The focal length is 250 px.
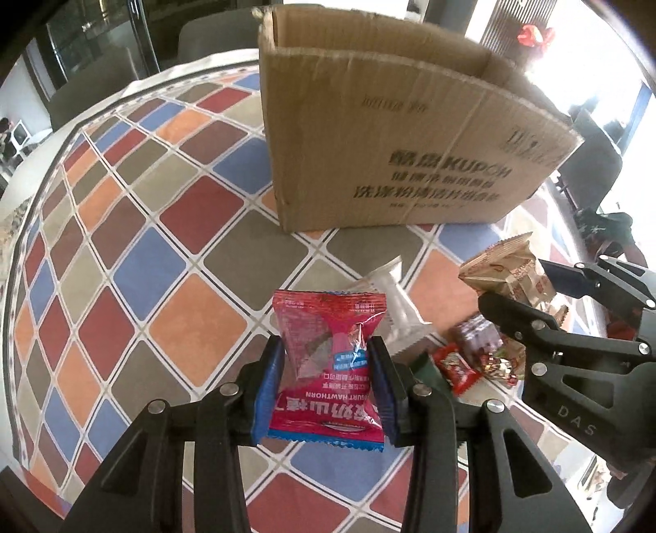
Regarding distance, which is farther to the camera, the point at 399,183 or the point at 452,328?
the point at 452,328

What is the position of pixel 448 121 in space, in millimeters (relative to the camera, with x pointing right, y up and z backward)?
(64, 81, -101)

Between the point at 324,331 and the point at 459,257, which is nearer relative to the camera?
the point at 324,331

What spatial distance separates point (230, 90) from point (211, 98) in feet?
0.106

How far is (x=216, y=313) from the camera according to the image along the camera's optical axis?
18.0 centimetres

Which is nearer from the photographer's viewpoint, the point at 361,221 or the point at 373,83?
the point at 373,83

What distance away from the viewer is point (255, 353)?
173 mm

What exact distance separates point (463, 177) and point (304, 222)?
0.123 m

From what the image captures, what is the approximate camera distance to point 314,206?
0.169 m

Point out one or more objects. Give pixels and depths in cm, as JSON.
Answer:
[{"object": "tablecloth", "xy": [143, 245], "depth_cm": 19.3}, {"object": "red hawthorn packet", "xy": [328, 370], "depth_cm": 9.5}, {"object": "checkered tabletop", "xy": [164, 255], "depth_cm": 19.2}]

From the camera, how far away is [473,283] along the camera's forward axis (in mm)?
129

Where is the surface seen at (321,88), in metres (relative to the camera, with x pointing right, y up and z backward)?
(-0.002, 0.079, -0.083)

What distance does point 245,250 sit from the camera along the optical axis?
199 mm

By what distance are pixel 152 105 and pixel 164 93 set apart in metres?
0.045

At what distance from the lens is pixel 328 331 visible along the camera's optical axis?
106 mm

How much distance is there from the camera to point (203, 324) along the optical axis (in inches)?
6.93

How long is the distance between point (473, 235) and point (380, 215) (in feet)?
0.365

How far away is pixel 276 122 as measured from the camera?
9.8 cm
